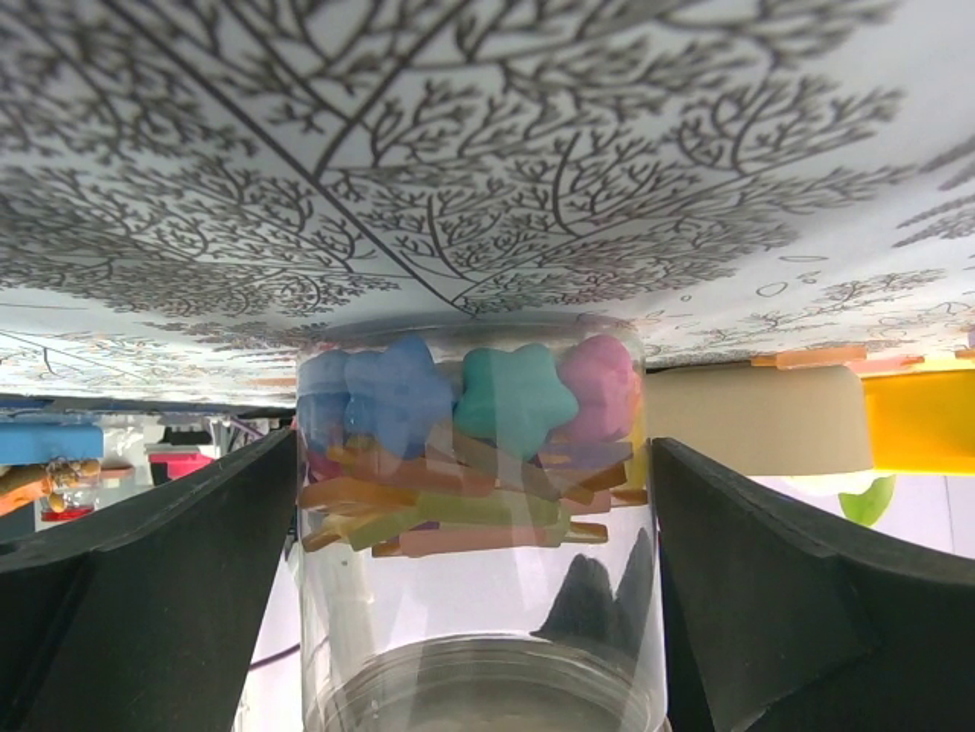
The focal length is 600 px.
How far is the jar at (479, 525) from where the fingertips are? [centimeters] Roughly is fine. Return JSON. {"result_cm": 4}
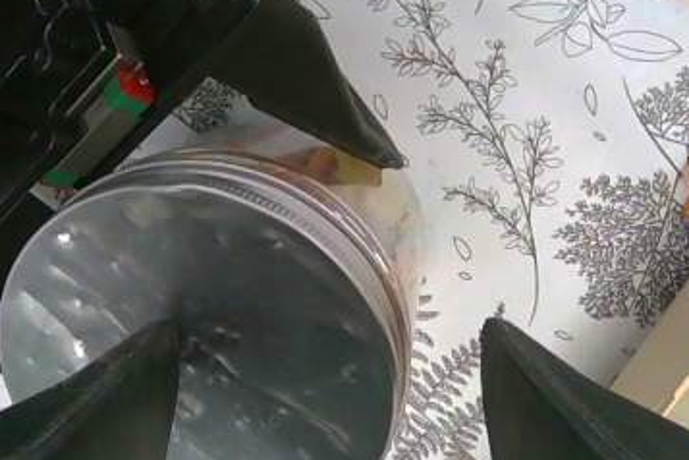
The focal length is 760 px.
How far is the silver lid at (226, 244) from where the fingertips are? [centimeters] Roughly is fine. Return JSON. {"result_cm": 3}
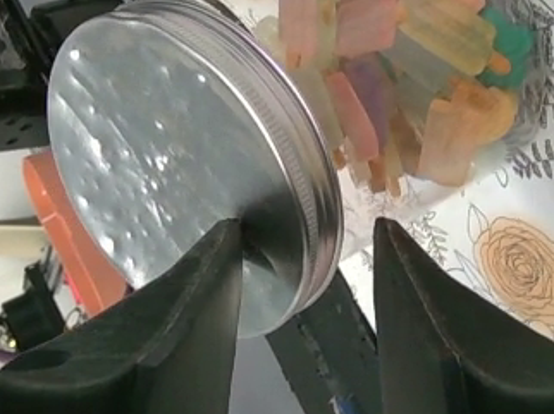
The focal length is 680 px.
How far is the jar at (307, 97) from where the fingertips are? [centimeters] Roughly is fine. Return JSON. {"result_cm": 3}
